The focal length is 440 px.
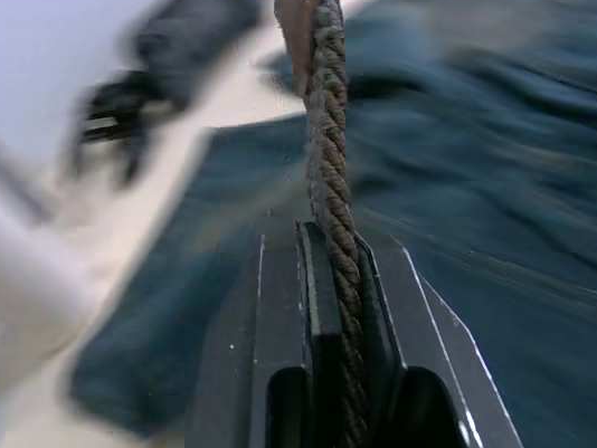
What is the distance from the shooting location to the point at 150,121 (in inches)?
18.39

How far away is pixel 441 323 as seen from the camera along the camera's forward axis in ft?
0.21

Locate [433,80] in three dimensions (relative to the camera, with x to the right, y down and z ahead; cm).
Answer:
(10.5, -11.2, 34.7)

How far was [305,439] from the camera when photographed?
6.1 centimetres

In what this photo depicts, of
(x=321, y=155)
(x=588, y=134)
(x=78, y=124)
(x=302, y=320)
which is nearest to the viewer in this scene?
(x=302, y=320)

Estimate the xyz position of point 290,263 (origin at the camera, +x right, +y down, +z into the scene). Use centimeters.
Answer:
(-0.1, 0.6, 6.9)

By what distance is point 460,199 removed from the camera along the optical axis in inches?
10.69

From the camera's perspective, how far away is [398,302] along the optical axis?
2.51 inches

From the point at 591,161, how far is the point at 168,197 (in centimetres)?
33.5

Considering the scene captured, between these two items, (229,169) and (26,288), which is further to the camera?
(229,169)

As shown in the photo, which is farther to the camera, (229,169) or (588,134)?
(229,169)

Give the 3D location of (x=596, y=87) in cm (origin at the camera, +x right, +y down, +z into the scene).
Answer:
(19.7, -9.0, 29.2)

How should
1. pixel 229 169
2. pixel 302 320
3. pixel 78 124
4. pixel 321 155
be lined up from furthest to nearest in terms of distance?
1. pixel 78 124
2. pixel 229 169
3. pixel 321 155
4. pixel 302 320

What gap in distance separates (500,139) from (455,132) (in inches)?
1.18

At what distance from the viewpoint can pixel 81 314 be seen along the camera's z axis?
31.6 centimetres

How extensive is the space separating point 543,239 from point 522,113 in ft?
0.34

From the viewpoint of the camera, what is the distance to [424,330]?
0.06 m

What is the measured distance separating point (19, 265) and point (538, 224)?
320 millimetres

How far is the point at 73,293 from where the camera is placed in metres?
0.31

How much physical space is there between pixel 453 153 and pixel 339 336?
261 millimetres

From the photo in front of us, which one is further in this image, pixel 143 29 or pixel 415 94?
pixel 143 29

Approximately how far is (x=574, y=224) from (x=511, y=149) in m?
0.07

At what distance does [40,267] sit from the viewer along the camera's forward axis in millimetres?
293
